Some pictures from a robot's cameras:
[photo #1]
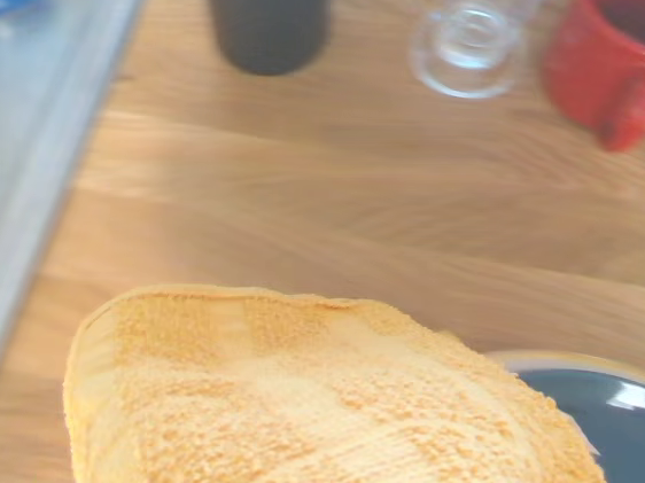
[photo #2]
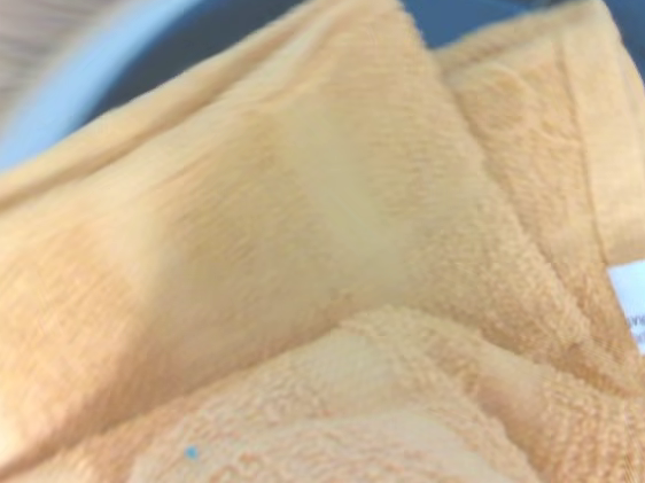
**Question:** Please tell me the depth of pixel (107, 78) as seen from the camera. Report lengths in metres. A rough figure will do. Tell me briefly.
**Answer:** Maybe 0.19 m.

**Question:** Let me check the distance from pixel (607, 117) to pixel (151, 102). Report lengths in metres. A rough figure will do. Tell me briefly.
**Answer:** Just about 0.13 m.

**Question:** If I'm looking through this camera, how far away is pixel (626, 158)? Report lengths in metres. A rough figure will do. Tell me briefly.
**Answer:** Maybe 0.20 m.

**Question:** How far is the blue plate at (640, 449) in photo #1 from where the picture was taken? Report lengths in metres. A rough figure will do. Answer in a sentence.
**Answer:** It's roughly 0.32 m from the lens.

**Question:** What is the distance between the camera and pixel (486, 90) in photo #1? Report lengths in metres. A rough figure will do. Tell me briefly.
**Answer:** Approximately 0.41 m.

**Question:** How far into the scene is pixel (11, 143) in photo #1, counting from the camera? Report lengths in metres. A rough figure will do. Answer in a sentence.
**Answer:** The camera is 0.39 m from pixel (11, 143) in photo #1.

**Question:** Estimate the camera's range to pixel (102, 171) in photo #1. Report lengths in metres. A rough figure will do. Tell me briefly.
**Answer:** Somewhere near 0.38 m.

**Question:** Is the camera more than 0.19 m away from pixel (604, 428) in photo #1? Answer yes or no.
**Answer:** Yes

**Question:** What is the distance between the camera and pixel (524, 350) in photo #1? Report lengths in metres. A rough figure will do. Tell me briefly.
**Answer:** 0.34 m or so.

